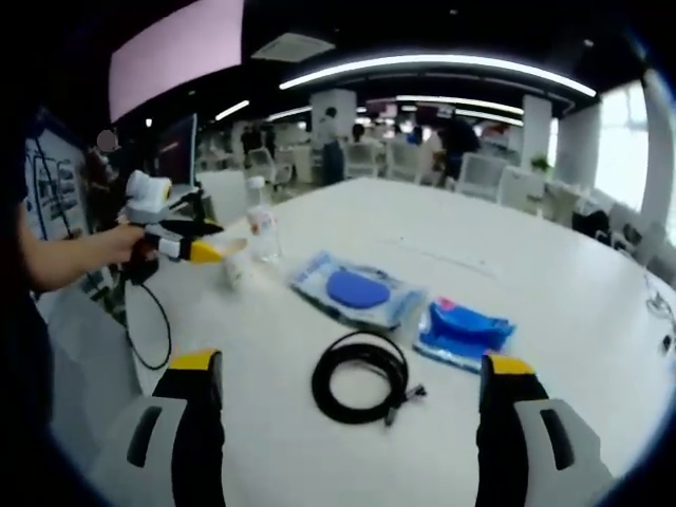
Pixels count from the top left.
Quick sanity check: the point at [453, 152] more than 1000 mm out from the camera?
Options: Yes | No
Yes
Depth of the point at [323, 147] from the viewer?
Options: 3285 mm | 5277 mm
3285 mm
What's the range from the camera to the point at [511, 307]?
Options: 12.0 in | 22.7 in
12.0 in
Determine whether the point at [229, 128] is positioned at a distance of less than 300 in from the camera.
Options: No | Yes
Yes
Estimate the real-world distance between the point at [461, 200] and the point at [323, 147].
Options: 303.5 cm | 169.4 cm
303.5 cm
